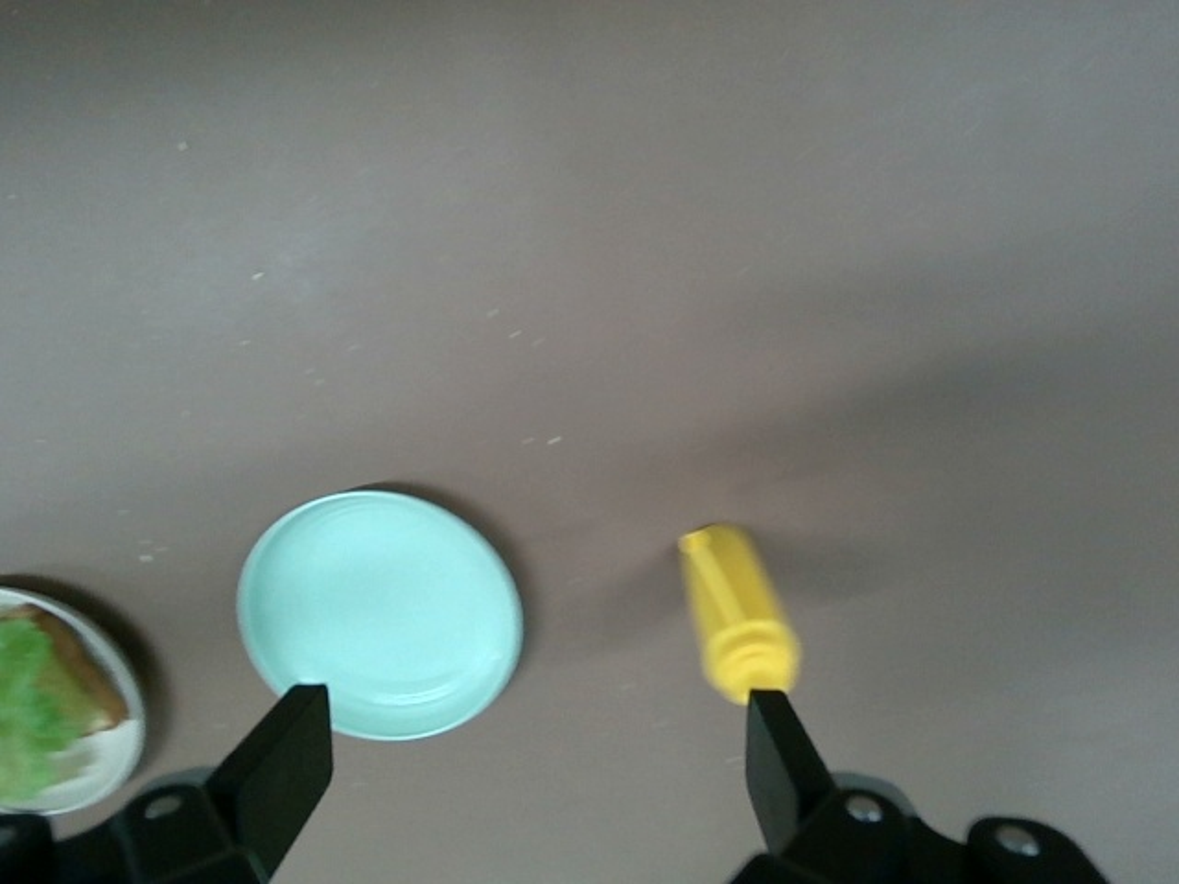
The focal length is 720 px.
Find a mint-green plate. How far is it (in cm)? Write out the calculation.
Pixel: (374, 597)
Opposite edges: (263, 536), (500, 692)
Span in the image = sqrt((500 - 263)**2 + (692 - 536)**2) = 284 px
Physical span ~ 20.1 cm
Distance = focal length * physical span / span in the image = 720 * 20.1 / 284 = 51.0 cm
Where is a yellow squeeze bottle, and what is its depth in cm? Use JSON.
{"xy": [750, 649], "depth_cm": 36.6}
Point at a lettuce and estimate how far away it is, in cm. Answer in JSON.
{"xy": [34, 726], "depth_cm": 52.7}
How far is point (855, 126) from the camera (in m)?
0.44
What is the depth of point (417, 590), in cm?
52.2
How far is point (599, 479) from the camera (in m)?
0.50
